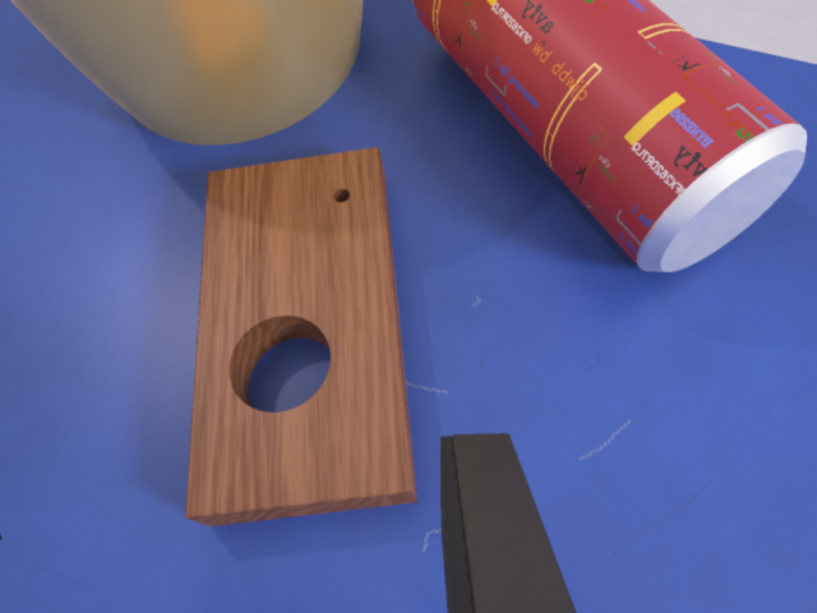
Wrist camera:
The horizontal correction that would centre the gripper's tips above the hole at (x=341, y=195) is 10.3 cm.
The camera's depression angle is 63°.
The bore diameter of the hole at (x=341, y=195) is 0.5 cm.
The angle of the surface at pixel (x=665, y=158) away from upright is 51°.
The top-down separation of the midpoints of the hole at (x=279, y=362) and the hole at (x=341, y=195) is 5.8 cm.
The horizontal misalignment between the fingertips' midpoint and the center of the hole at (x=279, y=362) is 4.7 cm.
